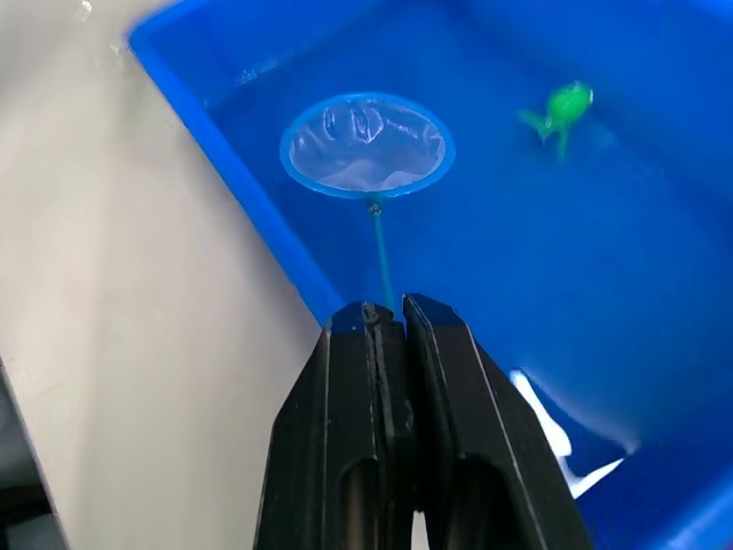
Prompt: From the camera, how far is the spot at 701,524? [centimetres]
Response: 10.5

Prompt: what depth is the spot at 391,186 at
[centimetres]
Response: 19.5

Prompt: Going by depth from the camera, is the spot at 38,320 the nearer one relative to the spot at 418,130? Write 1 for yes and 0 for no.
Response: 0

